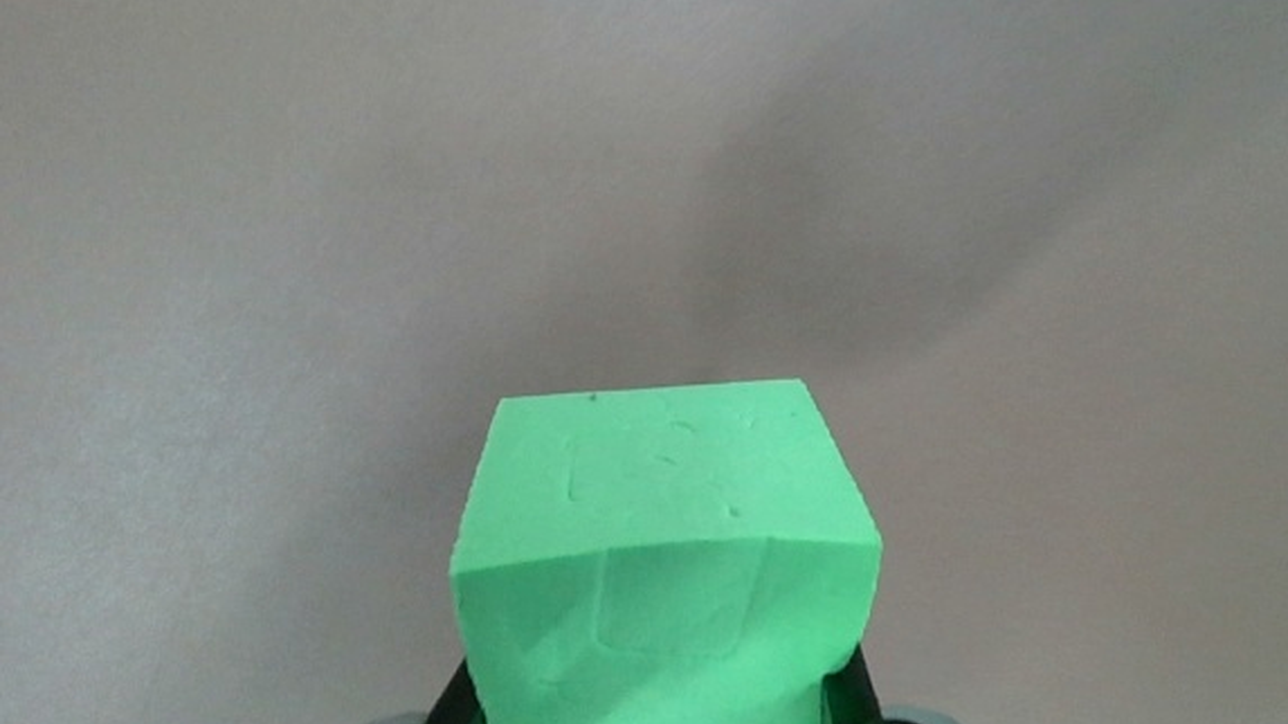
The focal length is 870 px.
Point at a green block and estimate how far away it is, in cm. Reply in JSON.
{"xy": [666, 563], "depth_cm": 12.0}
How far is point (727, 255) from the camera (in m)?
0.250
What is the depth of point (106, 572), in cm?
26.5
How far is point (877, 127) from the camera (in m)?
0.241
